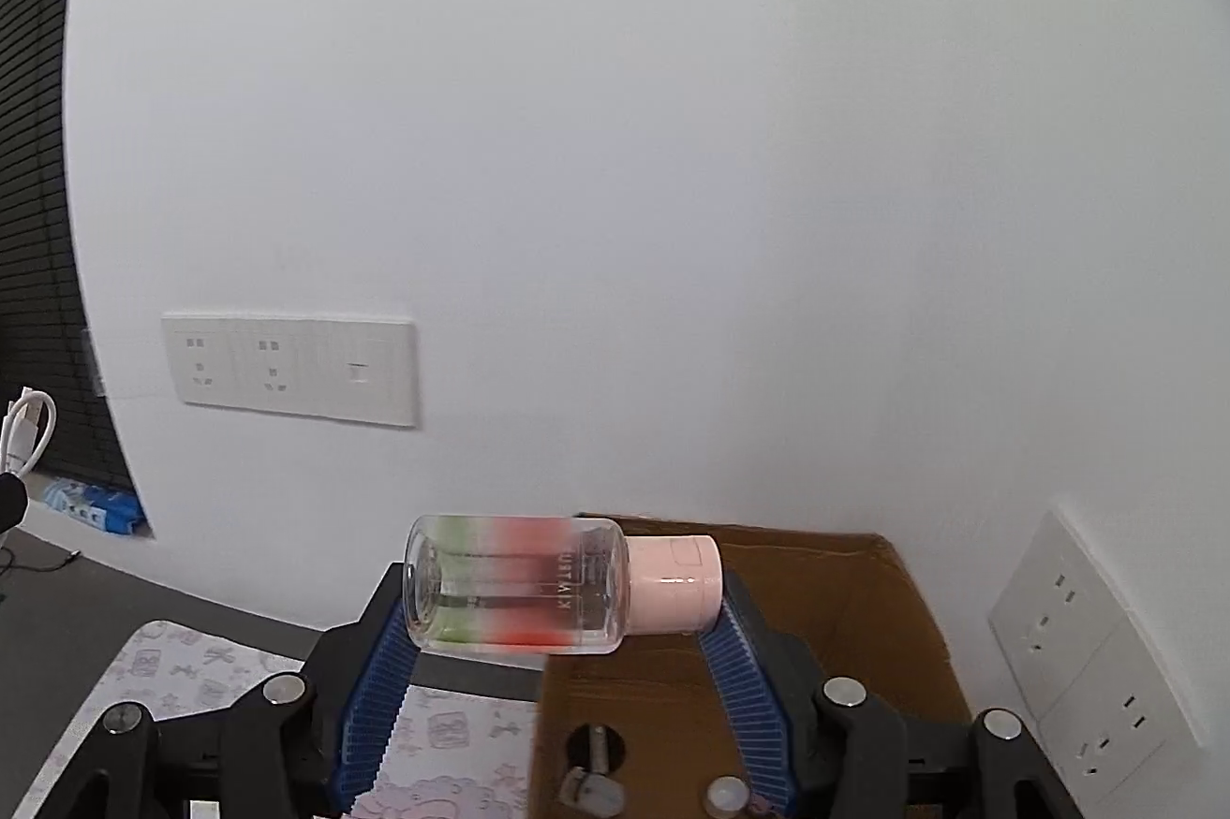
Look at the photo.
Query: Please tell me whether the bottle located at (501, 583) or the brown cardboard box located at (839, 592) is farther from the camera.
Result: The brown cardboard box.
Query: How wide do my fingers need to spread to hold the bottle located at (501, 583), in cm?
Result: 2.6 cm.
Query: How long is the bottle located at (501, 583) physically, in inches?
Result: 2.4 in.
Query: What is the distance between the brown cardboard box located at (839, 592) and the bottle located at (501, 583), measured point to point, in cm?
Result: 46.2 cm.
